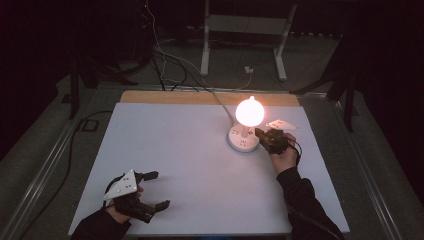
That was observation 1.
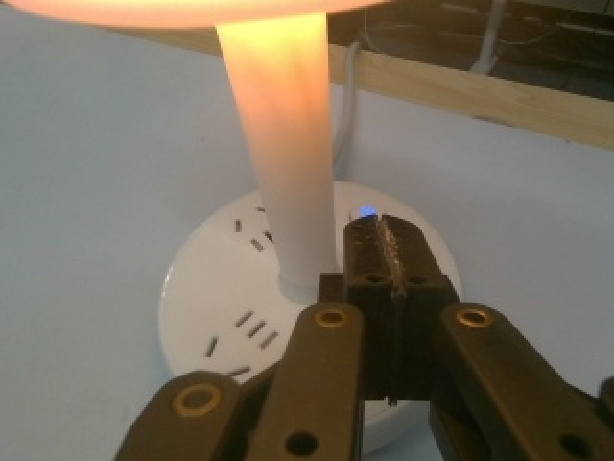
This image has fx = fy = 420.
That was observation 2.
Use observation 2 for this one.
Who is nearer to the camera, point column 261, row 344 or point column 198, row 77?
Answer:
point column 261, row 344
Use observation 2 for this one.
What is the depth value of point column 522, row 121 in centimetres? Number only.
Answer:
29.8
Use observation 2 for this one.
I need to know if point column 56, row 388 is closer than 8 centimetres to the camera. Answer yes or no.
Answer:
no
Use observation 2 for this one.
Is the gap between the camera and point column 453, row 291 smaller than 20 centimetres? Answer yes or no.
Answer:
yes
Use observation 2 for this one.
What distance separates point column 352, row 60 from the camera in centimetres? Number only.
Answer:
33.6
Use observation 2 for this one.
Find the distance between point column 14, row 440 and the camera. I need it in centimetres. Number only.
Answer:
16.0
